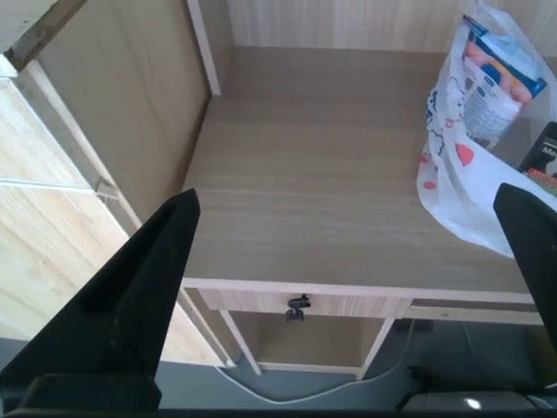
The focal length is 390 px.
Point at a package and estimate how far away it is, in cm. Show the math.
Position in the image: (504, 81)
Endpoints: (464, 82), (544, 82)
Size in the image = 544 - 464 = 80 px
Physical size ≈ 9.0 cm
Depth = focal length · physical size / size in the image = 390 · 9.0 / 80 = 43.9 cm
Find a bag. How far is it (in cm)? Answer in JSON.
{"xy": [463, 173], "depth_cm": 43.6}
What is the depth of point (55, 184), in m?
0.377
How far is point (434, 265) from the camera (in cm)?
44.7
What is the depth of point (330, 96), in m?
0.615
